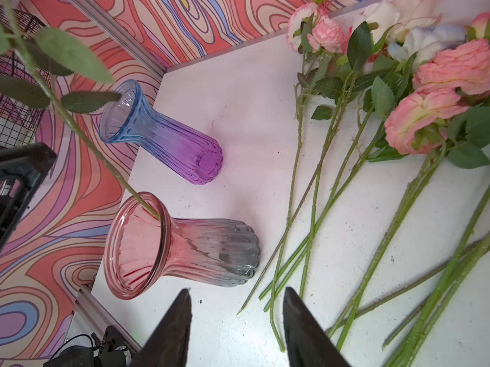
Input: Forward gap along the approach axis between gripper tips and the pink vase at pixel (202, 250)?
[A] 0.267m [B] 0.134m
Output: B
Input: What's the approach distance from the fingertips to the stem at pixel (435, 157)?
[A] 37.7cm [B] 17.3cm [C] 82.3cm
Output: B
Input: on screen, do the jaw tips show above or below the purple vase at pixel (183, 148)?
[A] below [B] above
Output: A
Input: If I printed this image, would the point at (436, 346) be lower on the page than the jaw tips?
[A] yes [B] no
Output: A
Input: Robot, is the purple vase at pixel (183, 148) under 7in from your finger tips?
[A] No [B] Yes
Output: A
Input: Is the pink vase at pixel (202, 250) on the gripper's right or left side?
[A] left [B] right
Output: A
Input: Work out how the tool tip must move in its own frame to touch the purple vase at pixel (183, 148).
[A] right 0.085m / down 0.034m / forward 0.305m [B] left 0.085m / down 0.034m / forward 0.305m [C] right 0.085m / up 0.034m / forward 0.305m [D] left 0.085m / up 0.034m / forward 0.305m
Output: B
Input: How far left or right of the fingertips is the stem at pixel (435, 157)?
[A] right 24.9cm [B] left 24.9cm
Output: A
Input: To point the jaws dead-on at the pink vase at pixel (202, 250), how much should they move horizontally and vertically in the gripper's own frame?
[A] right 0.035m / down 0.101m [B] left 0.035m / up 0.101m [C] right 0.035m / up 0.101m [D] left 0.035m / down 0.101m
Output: D
